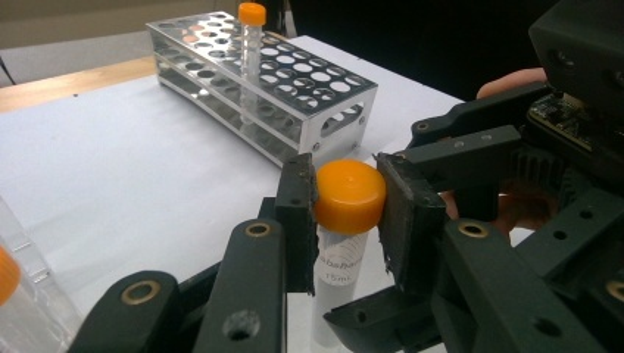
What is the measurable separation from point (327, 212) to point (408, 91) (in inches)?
16.71

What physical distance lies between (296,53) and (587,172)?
0.286 metres

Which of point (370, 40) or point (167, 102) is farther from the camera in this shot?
point (370, 40)

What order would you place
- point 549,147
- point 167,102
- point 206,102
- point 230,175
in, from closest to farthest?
point 549,147, point 230,175, point 206,102, point 167,102

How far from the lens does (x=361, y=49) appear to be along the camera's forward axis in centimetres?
127.8

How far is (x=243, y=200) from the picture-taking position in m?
0.271

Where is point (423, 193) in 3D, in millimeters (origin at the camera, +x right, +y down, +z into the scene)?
(28, 4, 81)

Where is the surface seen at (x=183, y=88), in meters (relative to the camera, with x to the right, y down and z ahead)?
(-0.147, -0.100, 0.364)

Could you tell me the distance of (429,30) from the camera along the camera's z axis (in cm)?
105.1

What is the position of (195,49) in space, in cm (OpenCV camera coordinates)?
(-11.7, -12.8, 31.8)

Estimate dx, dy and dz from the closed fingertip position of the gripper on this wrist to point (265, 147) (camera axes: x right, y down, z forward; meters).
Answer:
(-0.054, -0.029, 0.191)

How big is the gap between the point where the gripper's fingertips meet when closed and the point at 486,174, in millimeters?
64

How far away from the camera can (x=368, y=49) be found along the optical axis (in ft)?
4.115

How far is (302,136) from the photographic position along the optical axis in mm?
259

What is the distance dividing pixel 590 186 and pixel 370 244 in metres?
0.169

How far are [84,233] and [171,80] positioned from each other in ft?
0.700

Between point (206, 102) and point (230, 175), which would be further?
point (206, 102)

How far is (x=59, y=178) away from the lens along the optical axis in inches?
10.34

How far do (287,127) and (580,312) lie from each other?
0.765 feet

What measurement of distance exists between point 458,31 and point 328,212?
110.2 centimetres

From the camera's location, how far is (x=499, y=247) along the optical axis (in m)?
0.064

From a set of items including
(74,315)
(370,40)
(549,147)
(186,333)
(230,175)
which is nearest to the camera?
(186,333)

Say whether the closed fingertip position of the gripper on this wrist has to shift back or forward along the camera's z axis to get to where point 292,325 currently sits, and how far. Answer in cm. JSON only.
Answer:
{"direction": "forward", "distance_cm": 8.7}

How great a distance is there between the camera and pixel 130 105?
0.357 metres

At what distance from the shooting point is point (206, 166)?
297 mm

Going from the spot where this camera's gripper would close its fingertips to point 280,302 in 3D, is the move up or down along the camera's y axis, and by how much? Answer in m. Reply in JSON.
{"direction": "down", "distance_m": 0.019}

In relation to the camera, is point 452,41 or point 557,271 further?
point 452,41
